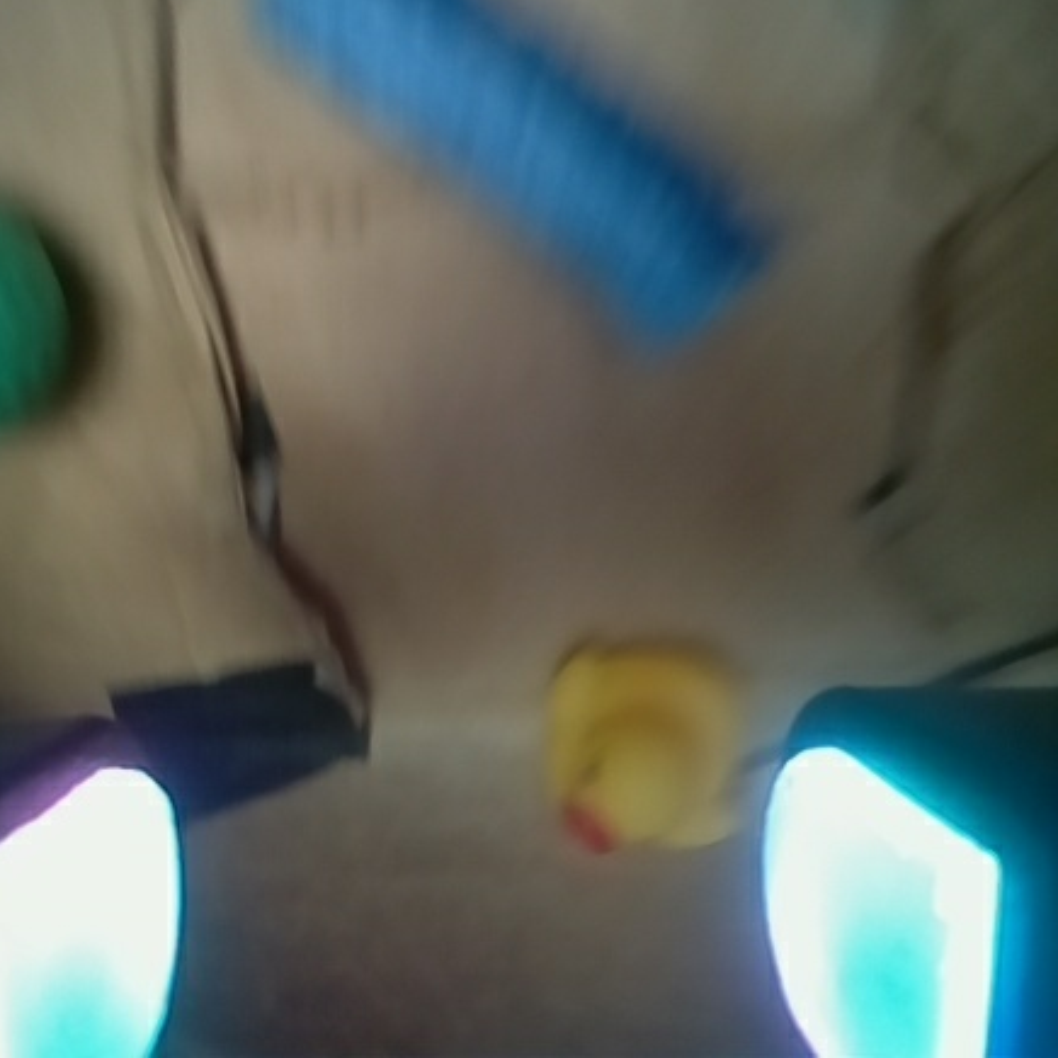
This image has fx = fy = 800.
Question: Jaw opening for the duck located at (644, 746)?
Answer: The physical width of the duck located at (644, 746) comes out to 3.6 cm.

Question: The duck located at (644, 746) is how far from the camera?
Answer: The duck located at (644, 746) has a depth from the camera of 14.9 cm.

